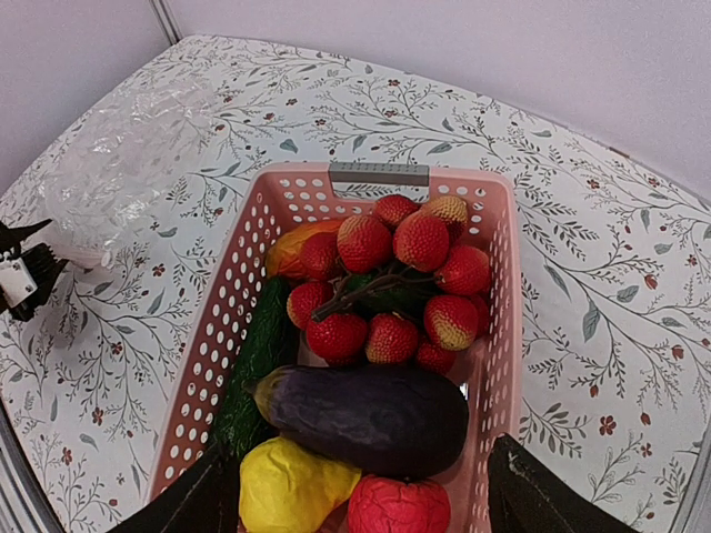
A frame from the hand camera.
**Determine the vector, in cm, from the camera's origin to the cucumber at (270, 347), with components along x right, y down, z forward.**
(-6.4, 6.1, 27.1)

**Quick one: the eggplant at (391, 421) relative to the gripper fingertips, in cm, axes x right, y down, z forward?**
(1.8, 3.7, 10.8)

